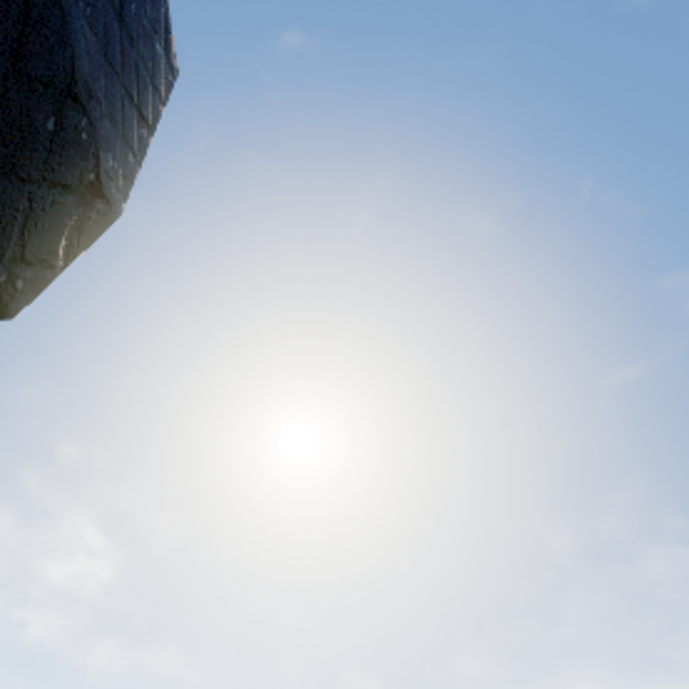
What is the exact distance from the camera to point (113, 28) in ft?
10.3

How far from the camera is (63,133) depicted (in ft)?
9.32

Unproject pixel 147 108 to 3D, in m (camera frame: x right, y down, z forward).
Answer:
(-0.91, -1.02, 3.61)

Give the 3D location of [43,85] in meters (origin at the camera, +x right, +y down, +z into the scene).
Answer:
(-1.04, -0.86, 2.69)

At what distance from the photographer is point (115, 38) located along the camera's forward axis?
3166mm

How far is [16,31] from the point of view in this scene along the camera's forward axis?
2524 mm

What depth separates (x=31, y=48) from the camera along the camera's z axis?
2601mm

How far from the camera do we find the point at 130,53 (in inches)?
132

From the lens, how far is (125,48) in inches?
129

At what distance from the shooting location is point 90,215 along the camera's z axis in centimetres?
310

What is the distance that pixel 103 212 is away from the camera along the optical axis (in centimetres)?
317
